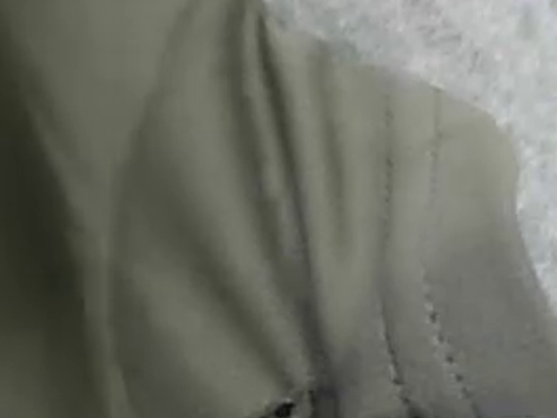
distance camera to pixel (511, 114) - 25.6 cm
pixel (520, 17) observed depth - 26.4 cm
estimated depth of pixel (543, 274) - 24.7 cm
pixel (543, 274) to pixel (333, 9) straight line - 8.9 cm
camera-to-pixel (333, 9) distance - 25.4 cm
